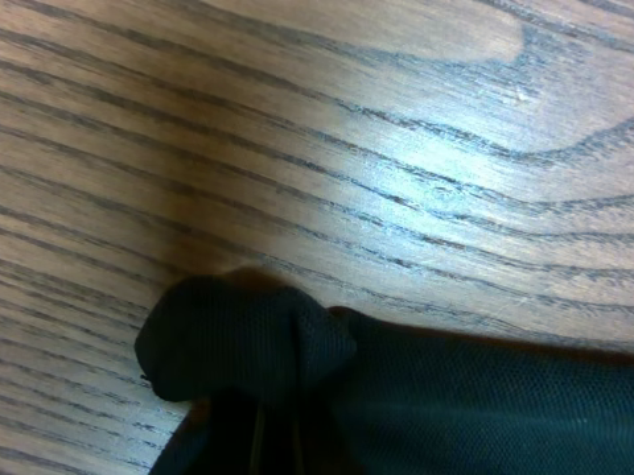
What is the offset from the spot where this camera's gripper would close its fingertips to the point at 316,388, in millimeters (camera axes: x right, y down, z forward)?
(10, 0, 2)

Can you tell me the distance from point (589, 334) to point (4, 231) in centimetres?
13.4

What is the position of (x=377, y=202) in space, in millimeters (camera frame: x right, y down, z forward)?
(13, -8, 94)

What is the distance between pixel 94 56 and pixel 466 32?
77mm

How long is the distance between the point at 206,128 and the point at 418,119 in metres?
0.045

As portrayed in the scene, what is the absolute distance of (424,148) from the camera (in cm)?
9.3

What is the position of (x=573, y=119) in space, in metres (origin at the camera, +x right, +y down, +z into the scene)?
(0.054, -0.025, 0.095)

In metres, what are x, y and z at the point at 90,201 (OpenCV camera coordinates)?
(-0.050, -0.008, 0.090)

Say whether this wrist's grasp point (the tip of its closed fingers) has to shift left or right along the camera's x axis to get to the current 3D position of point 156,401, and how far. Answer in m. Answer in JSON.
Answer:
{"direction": "left", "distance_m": 0.028}

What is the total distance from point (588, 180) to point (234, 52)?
0.080m

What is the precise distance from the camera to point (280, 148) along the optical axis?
91mm

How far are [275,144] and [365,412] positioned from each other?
65 millimetres

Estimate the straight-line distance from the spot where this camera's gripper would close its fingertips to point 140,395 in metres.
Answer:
0.032

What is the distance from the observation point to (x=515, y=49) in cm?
9.2

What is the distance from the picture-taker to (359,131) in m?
0.092

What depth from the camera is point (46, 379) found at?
9.5cm

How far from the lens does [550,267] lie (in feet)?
0.325

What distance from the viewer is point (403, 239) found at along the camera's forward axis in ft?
0.314

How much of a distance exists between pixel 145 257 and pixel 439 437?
80 mm

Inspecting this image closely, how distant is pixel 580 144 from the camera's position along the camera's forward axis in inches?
3.77

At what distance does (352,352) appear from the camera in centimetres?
9.7
